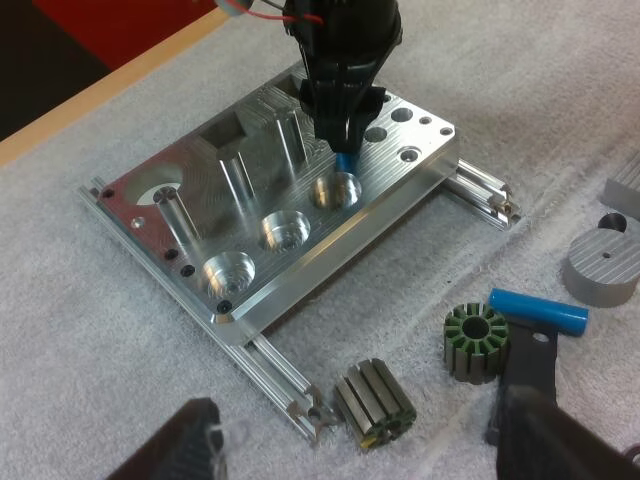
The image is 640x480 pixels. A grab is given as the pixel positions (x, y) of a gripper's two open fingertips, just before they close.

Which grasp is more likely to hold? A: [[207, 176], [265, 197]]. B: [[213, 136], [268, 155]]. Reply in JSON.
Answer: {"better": "A", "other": "misses"}

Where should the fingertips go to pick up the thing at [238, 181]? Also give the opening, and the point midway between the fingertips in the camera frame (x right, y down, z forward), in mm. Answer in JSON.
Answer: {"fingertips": [[214, 191], [262, 174]], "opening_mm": 38, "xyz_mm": [-72, -52, 463]}

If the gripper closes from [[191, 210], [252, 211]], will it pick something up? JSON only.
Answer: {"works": false, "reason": "finger_hits_object"}

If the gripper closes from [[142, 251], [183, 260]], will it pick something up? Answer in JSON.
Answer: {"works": false, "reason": "misses"}

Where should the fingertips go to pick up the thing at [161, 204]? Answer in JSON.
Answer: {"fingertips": [[155, 236], [204, 212]]}

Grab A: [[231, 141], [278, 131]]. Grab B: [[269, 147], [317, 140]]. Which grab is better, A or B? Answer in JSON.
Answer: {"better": "B", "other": "finger_hits_object"}

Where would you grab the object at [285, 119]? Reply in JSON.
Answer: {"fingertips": [[269, 149], [316, 137]]}

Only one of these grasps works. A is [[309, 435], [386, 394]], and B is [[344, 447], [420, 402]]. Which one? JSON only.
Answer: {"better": "B", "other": "finger_hits_object"}

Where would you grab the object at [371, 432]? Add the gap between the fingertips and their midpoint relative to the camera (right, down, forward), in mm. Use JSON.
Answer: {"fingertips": [[332, 433], [413, 387]], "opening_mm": 60, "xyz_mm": [26, 104, 397]}

